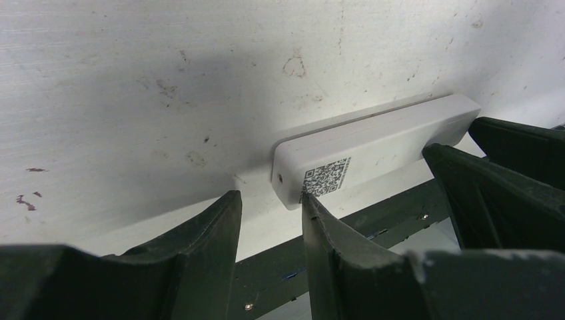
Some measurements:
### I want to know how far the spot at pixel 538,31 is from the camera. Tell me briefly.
That's 0.205 metres.

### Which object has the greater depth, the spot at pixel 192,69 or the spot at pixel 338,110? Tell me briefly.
That would be the spot at pixel 338,110.

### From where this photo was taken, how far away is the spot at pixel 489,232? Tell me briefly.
0.157 metres or so.

